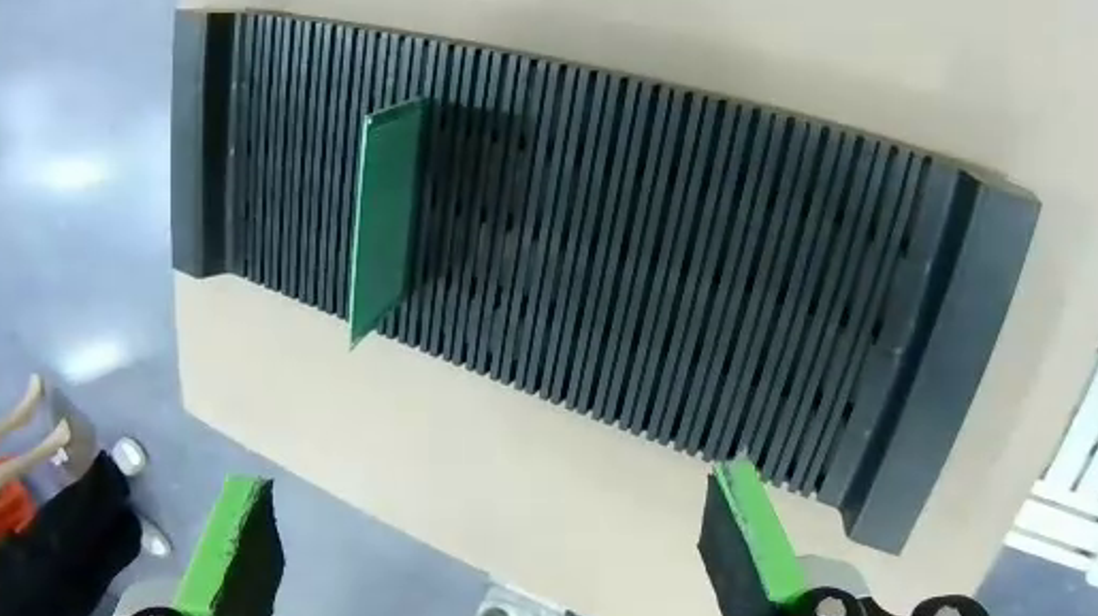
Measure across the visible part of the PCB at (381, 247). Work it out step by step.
Physical size ~ 12.2 cm
Edges: (372, 331), (397, 105)
Size in pixels = sqrt((397 - 372)**2 + (331 - 105)**2) = 227 px
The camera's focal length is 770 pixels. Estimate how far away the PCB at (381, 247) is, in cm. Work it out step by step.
Depth = focal length * physical size / size in pixels = 770 * 12.2 / 227 = 41.4 cm
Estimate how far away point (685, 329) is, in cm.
37.0
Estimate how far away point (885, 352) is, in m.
0.321
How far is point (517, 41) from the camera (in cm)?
39.3
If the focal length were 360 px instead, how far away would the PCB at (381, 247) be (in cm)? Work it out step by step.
Depth = focal length * physical size / size in pixels = 360 * 12.2 / 227 = 19.3 cm
